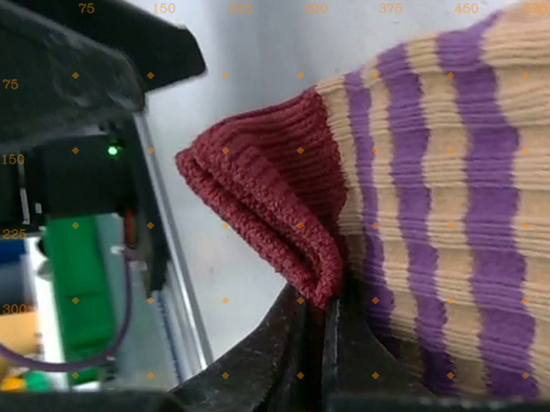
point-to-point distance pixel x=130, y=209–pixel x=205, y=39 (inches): 9
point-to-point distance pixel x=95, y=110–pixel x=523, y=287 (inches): 4
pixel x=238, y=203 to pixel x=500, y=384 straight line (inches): 3
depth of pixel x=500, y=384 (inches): 4
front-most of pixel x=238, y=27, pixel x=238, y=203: pixel x=238, y=203
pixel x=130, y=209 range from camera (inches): 18
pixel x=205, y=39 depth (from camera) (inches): 10
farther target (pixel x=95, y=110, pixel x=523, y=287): pixel x=95, y=110
